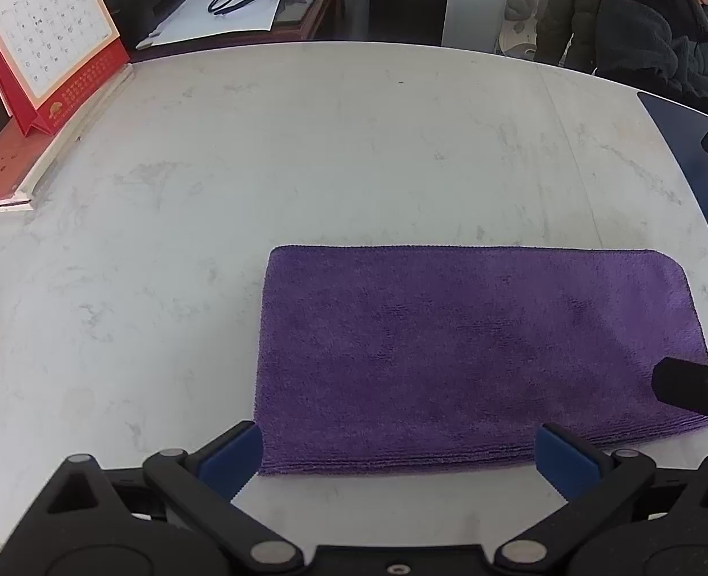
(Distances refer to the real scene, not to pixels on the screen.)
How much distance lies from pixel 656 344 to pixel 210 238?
353 millimetres

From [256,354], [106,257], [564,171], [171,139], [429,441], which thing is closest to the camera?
[429,441]

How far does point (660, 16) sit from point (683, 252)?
0.75 metres

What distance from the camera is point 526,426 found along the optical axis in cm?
23.1

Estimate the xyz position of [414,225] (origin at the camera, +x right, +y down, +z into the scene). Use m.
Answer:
(0.046, -0.049, 0.324)

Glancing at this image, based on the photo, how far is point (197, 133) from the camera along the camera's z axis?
0.41m

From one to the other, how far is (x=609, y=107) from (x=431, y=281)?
1.242 ft

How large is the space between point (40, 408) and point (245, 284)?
0.640 ft

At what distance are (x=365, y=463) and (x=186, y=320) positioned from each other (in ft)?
0.52

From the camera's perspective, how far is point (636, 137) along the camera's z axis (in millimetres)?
399

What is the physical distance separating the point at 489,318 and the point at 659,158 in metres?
0.33

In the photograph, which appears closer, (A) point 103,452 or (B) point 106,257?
(A) point 103,452

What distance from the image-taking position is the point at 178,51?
56.9cm

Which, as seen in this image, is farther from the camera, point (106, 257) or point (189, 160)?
point (189, 160)

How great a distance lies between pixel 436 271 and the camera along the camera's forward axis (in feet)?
0.95

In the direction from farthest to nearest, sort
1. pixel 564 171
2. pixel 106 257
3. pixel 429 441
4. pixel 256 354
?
pixel 564 171 > pixel 106 257 > pixel 256 354 > pixel 429 441

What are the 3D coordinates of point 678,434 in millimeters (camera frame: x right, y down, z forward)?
(222, 98, 217)

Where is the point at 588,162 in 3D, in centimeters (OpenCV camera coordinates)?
(23.2, -13.2, 36.8)

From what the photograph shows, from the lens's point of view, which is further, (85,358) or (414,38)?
(414,38)

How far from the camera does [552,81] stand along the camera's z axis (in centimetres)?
45.6

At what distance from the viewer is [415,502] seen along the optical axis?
0.703ft

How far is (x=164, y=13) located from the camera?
645 millimetres

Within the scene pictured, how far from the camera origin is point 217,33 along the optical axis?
1.911ft
